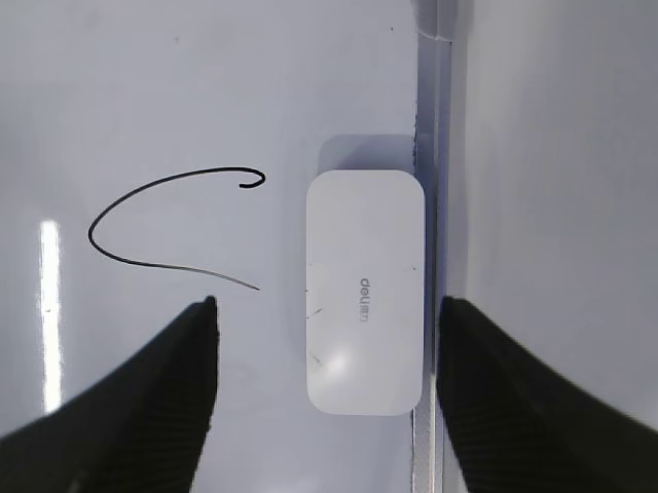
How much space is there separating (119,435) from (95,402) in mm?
12

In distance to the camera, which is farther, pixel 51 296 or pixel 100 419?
pixel 51 296

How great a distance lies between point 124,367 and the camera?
8.7 centimetres

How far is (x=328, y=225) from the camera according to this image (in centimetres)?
26.0

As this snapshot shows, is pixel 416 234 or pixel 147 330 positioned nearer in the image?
pixel 416 234

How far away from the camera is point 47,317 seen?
12.01 inches

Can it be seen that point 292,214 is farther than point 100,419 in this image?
Yes

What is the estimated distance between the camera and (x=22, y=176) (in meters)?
0.297

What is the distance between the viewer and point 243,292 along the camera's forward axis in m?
0.296

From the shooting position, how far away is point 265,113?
28.5 centimetres

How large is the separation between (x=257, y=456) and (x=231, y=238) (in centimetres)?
13.4

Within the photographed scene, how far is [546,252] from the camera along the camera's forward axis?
291mm

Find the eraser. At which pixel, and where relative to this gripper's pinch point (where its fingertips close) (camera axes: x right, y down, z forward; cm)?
(365,291), offset (1.9, 0.7, 13.9)

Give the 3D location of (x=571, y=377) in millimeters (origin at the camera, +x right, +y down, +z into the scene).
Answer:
(141, 88, 299)

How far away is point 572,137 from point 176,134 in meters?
0.223

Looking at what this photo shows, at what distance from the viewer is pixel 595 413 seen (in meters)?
0.074

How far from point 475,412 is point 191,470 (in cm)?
5.6

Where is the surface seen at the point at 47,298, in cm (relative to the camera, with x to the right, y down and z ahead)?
(-16.9, 4.2, 30.4)
